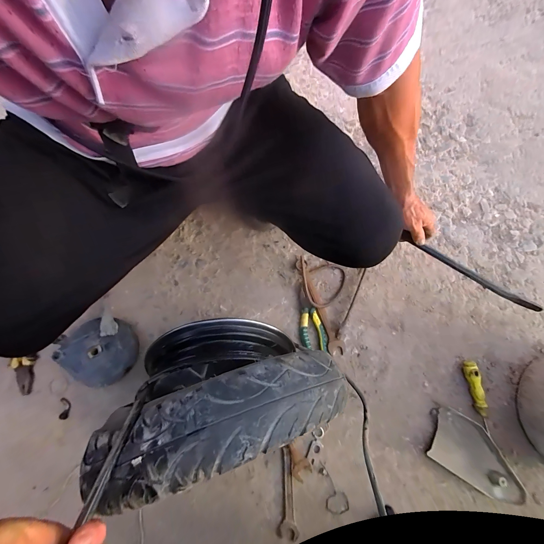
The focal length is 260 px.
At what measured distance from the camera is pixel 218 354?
376mm

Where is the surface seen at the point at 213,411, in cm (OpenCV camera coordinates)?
(-5.9, 14.0, 26.0)

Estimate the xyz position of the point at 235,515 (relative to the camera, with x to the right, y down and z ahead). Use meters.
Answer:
(-0.076, 0.507, 0.540)

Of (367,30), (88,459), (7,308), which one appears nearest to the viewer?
(367,30)

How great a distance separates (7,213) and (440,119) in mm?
1069

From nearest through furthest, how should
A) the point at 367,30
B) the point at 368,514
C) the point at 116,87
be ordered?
the point at 116,87, the point at 367,30, the point at 368,514

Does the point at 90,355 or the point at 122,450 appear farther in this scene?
the point at 90,355

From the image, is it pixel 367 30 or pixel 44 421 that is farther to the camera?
pixel 44 421

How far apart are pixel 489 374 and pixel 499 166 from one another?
596mm

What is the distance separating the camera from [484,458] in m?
0.565

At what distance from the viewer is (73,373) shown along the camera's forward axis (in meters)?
0.564

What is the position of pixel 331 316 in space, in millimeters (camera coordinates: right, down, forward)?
(147, 111, 642)

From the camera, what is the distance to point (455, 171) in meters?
0.760

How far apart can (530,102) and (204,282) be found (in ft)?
3.761

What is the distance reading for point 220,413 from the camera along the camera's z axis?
0.259 meters

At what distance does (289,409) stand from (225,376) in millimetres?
78

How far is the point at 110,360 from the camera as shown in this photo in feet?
1.820

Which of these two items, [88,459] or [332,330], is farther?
[332,330]

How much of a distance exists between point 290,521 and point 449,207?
0.863 m

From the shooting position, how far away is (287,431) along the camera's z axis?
0.269 metres

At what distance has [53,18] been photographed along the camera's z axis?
6.01 inches

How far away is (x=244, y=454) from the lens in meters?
0.248

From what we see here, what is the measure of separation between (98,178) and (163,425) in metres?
0.355
